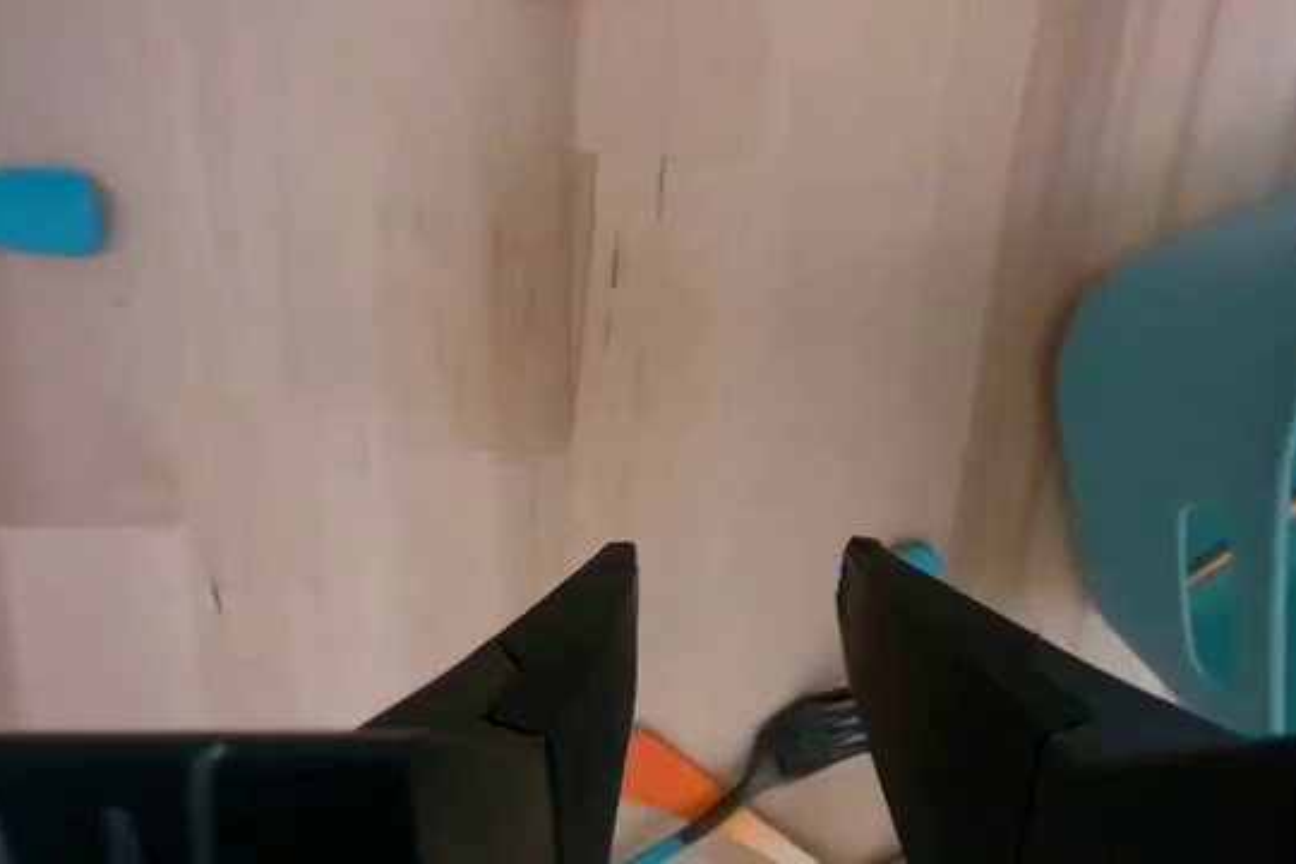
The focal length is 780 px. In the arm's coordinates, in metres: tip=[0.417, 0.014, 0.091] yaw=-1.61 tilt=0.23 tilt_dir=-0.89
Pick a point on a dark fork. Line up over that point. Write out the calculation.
Dark fork: at (810, 735)
Spot straight below the gripper: (650, 432)
Error right in the picture ≈ 0.049 m
Error up in the picture ≈ -0.094 m
Picture right, in the arm's axes = (cos(yaw), sin(yaw)) = (cos(-1.61), sin(-1.61)) = (-0.039, -0.999)
Picture up, in the arm's axes = (-sin(yaw), cos(yaw)) = (0.999, -0.039)
Move = error right × picture right + error up × picture up = 0.049 × (-0.039, -0.999) + (-0.094) × (0.999, -0.039) = (-0.096, -0.045) m
Target = tip + move = (0.417, 0.014) + (-0.096, -0.045) = (0.321, -0.031) m
Distance to move = √((-0.096)² + (-0.045)²) = 0.106 m
Lined up already (within 0.02 m)? 0.106 ≥ 0.02, so no
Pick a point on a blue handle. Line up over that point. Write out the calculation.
Blue handle: at (3, 207)
Spot straight below the gripper: (650, 432)
Error right in the picture ≈ -0.137 m
Error up in the picture ≈ 0.053 m
Picture right, in the arm's axes = (cos(yaw), sin(yaw)) = (cos(-1.61), sin(-1.61)) = (-0.039, -0.999)
Picture up, in the arm's axes = (-sin(yaw), cos(yaw)) = (0.999, -0.039)
Move = error right × picture right + error up × picture up = -0.137 × (-0.039, -0.999) + 0.053 × (0.999, -0.039) = (0.058, 0.135) m
Target = tip + move = (0.417, 0.014) + (0.058, 0.135) = (0.475, 0.149) m
Distance to move = √(0.058² + 0.135²) = 0.147 m
Lined up already (within 0.02 m)? 0.147 ≥ 0.02, so no
